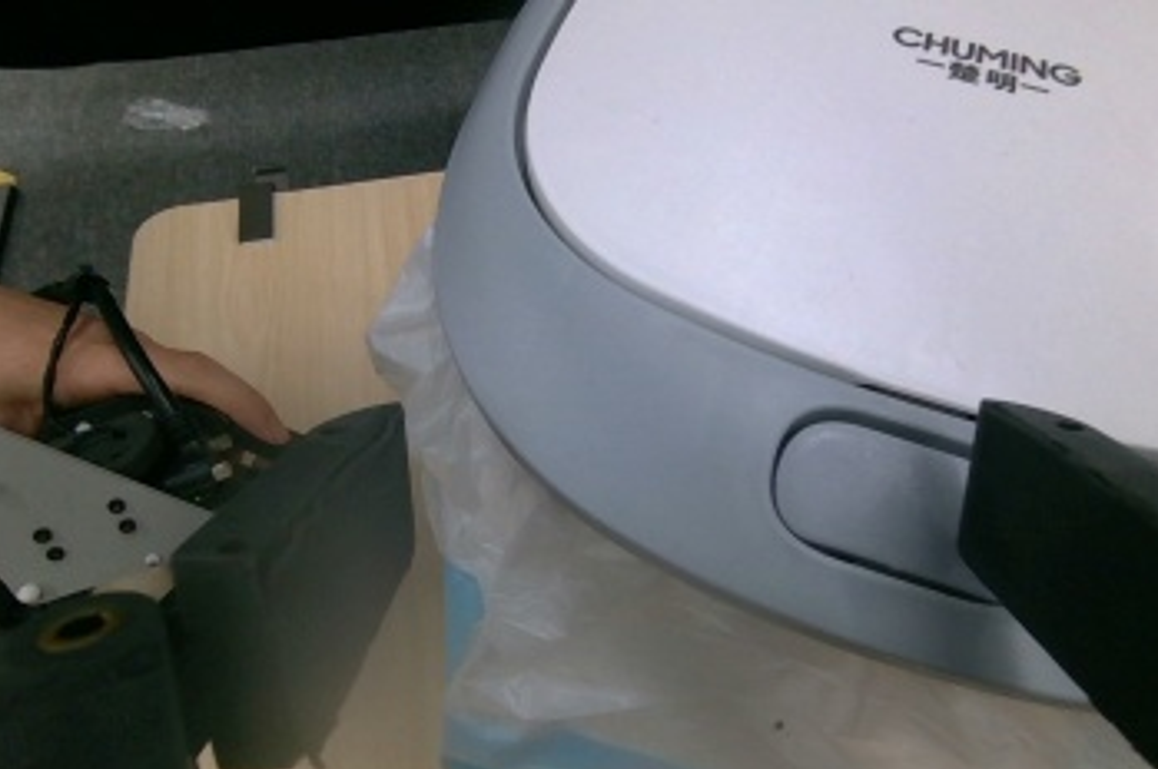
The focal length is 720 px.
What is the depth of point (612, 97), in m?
0.137
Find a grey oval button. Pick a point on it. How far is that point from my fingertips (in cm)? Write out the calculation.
Where the fingertips would meet: pixel (679, 439), depth ≈ 11.2 cm
Grey oval button: pixel (870, 488), depth ≈ 10.4 cm
Ahead = object depth − fingertip depth = 10.4 − 11.2 = -0.8 cm
Right of the fingertips ≈ 2.7 cm
Down from the fingertips ≈ 0.7 cm
Straight-line distance = √(ahead² + right² + down²) = √((-0.8)² + 2.7² + 0.7²) = 2.9 cm
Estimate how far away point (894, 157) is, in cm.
13.3
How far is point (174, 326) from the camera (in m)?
0.401
